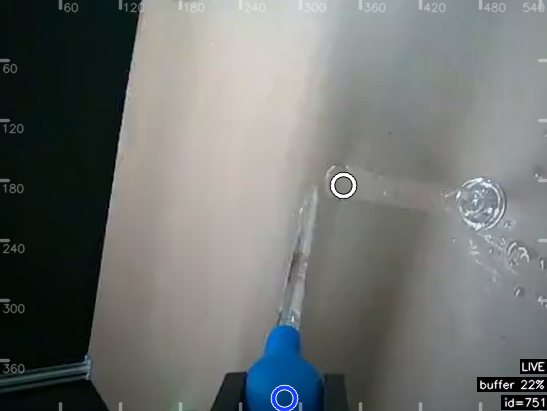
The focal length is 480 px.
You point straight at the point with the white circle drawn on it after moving 3.1 centimeters to the right and 6.4 centimeters up.
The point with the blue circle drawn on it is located 2.4 centimeters from the end effector's fingertips.
